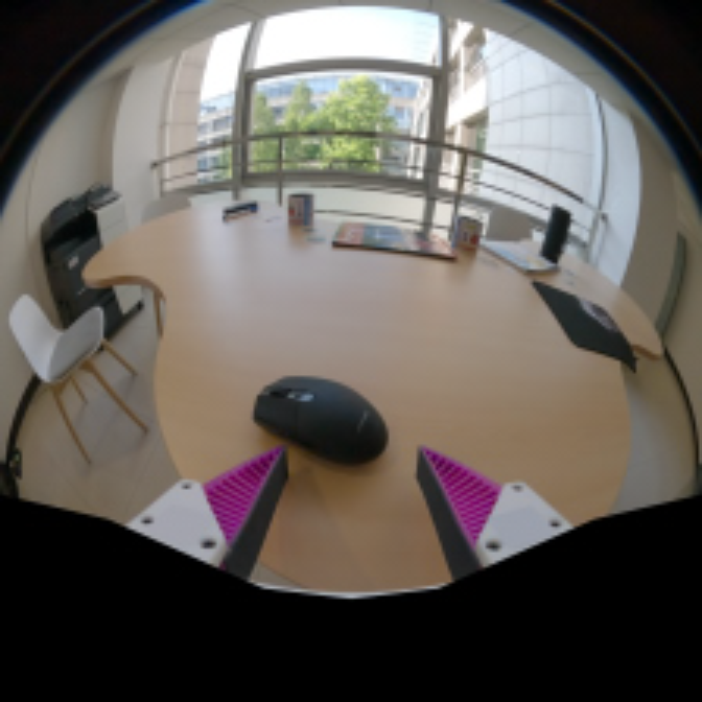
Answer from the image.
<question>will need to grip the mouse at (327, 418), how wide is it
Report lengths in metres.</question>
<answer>0.056 metres</answer>
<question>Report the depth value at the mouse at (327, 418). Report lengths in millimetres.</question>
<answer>192 millimetres</answer>
